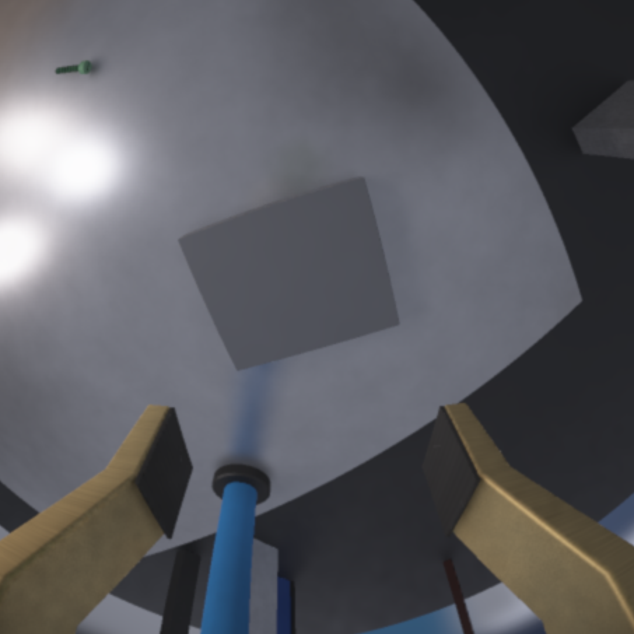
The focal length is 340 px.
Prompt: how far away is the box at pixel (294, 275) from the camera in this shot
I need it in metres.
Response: It's 0.310 metres away.

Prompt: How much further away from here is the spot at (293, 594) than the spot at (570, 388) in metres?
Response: 0.601 metres.

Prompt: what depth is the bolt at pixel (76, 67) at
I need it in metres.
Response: I'd say 0.213 metres.

